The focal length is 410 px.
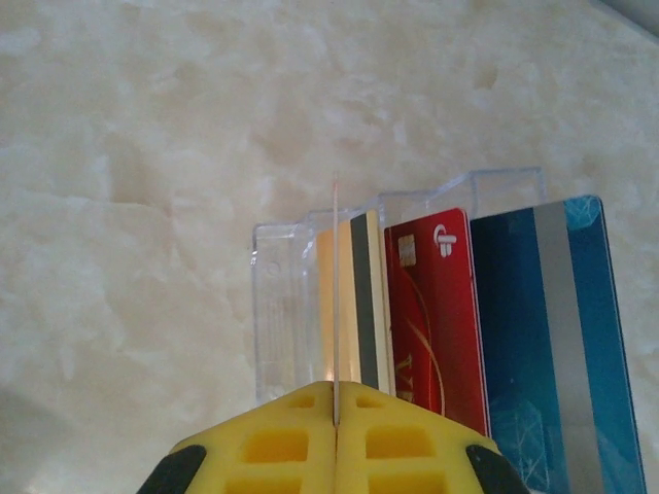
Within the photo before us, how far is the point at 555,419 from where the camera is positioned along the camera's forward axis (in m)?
0.12

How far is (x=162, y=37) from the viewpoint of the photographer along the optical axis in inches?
8.86

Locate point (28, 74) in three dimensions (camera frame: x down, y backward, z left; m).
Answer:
(-0.096, -0.216, 0.163)

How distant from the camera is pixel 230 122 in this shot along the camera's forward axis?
0.22m

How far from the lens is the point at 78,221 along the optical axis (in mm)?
208

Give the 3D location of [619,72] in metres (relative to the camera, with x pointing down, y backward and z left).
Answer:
(-0.109, -0.244, -0.177)

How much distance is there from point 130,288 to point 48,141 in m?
0.09

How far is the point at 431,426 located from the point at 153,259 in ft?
0.58

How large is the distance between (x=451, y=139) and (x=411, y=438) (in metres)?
0.20

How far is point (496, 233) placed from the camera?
13.2 centimetres

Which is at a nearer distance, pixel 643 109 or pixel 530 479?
pixel 530 479

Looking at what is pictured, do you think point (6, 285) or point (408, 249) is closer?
point (408, 249)

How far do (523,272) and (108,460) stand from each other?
0.671ft

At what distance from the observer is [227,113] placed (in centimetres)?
22.2

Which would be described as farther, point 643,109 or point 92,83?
point 643,109

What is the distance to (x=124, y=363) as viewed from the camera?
0.20m

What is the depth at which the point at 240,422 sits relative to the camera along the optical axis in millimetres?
71

